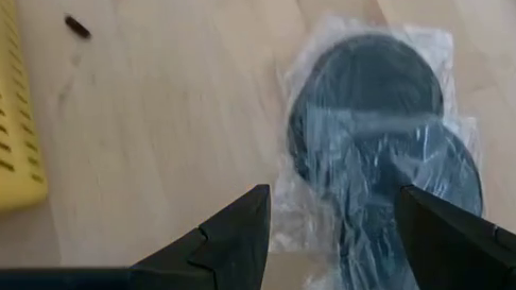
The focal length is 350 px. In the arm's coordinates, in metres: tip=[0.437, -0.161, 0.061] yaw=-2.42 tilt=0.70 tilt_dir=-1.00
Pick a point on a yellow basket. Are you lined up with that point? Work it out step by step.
Yellow basket: pixel (5, 185)
Where the gripper would land if lowered straight down: (306, 218)
Offset right in the image ≈ -0.112 m
Offset up in the image ≈ 0.005 m
Image right, in the arm's axes = (cos(yaw), sin(yaw)) = (cos(-2.42), sin(-2.42)) = (-0.751, -0.661)
Image up, in the arm's axes = (-sin(yaw), cos(yaw)) = (0.661, -0.751)
Move = offset right × image right + offset up × image up = -0.112 × (-0.751, -0.661) + 0.005 × (0.661, -0.751) = (0.087, 0.070) m
New position = tip + move = (0.437, -0.161) + (0.087, 0.070) = (0.524, -0.091) m
Length of the move = √(0.087² + 0.070²) = 0.112 m
Lined up (within 0.02 m)? 0.112 ≥ 0.02, so no
